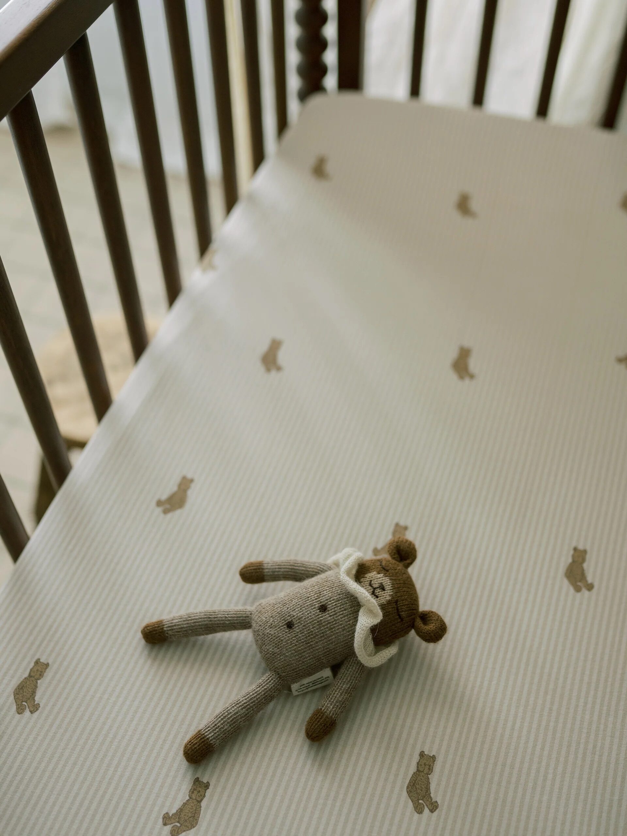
Quick check: how far is the toy bear's leg at x=196, y=624 from the toy bear's arm at x=280, y=570?
A. 86 millimetres B. 45 millimetres

A. 86 millimetres

distance camera the knitted teddy bear toy at x=312, y=633
A. 1631 millimetres B. 289 millimetres C. 916 millimetres D. 514 millimetres

C. 916 millimetres

Pick the farther one: the toy bear's arm at x=280, y=570 or the point at x=195, y=353.
A. the point at x=195, y=353 B. the toy bear's arm at x=280, y=570

A. the point at x=195, y=353

Quick one: depth of the crib slat at x=57, y=246?
A. 1017 millimetres B. 716 millimetres

A. 1017 millimetres

Camera distance of the toy bear's leg at x=196, y=624?
A. 438 millimetres B. 2036 millimetres C. 4387 millimetres D. 945 millimetres

D. 945 millimetres

the depth at the white knitted collar at x=365, y=611?
A. 503 millimetres B. 912 millimetres

B. 912 millimetres

Is the point at x=482, y=527 more distant from the camera than 500 millimetres?
A. No B. Yes

B. Yes

